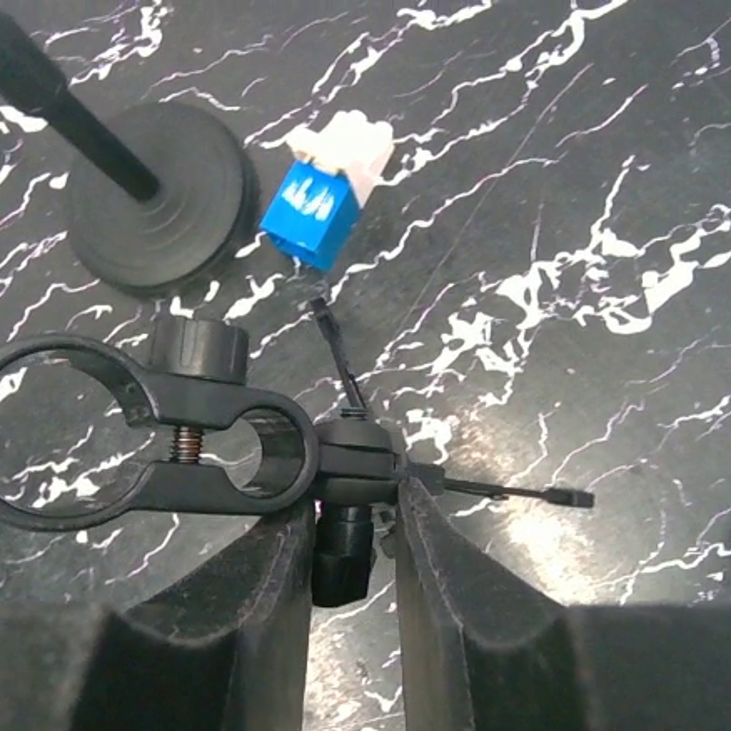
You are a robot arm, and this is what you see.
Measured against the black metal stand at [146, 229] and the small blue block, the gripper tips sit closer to the small blue block.
